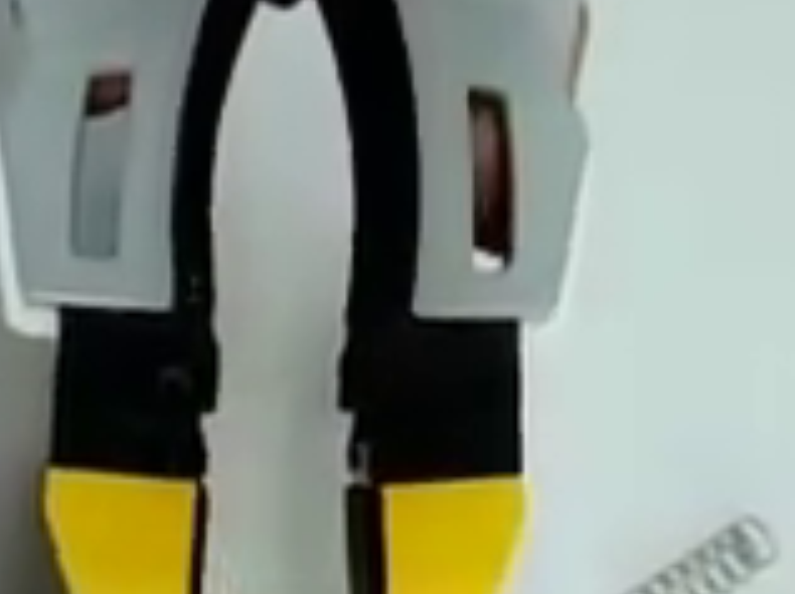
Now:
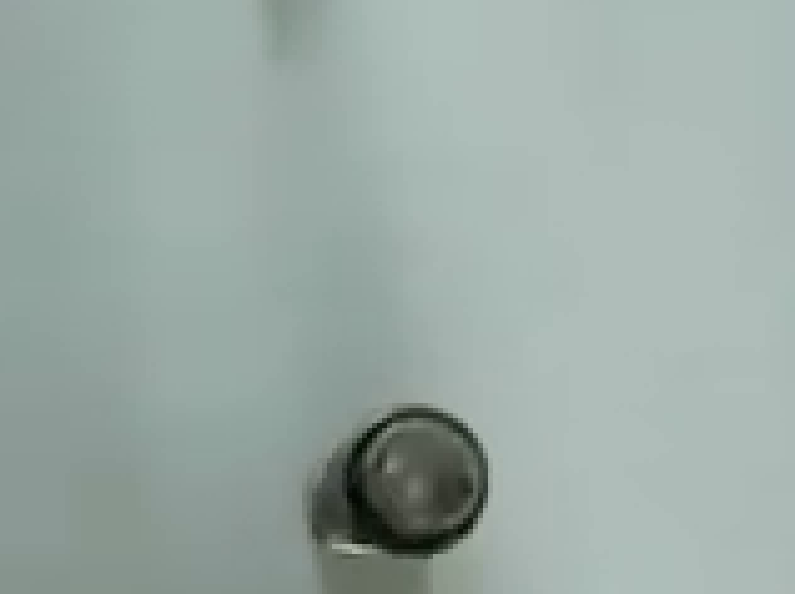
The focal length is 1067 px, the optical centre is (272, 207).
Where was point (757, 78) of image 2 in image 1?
out of view
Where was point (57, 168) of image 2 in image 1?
out of view
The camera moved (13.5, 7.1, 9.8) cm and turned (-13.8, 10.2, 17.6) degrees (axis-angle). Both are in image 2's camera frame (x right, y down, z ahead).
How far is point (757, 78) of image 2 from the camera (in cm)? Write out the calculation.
Match in image 1: out of view, so can't triangulate
Depth by eye ≈ 17.8 cm
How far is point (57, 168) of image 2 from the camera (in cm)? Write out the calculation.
Match in image 1: out of view, so can't triangulate
Depth by eye ≈ 16.8 cm
